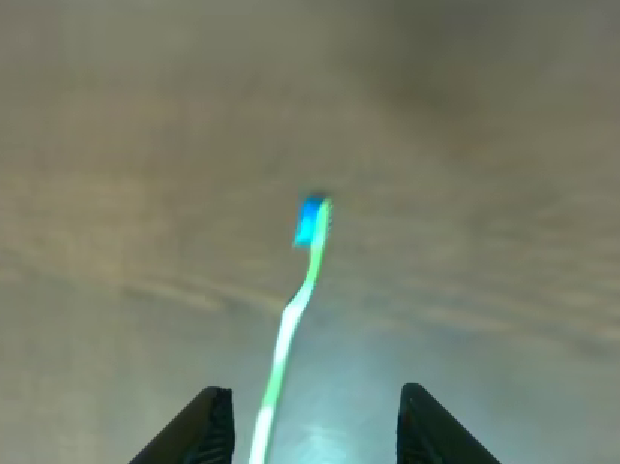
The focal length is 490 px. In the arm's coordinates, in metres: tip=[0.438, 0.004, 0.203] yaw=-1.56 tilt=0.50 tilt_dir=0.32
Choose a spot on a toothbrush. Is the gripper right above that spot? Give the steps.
Toothbrush: at (297, 319)
Where the gripper would land: (357, 299)
Error right in the picture ~ -0.038 m
Error up in the picture ~ -0.015 m
Picture right, in the arm's axes = (cos(yaw), sin(yaw)) = (cos(-1.56), sin(-1.56)) = (0.011, -1.000)
Picture up, in the arm's axes = (-sin(yaw), cos(yaw)) = (1.000, 0.011)
Move = error right * picture right + error up * picture up = -0.038 * (0.011, -1.000) + (-0.015) * (1.000, 0.011) = (-0.015, 0.038) m
Target = tip + move = (0.438, 0.004) + (-0.015, 0.038) = (0.423, 0.042) m
Length of the move = sqrt((-0.015)**2 + 0.038**2) = 0.041 m
Lined up (within 0.02 m)? 0.041 >= 0.02, so no
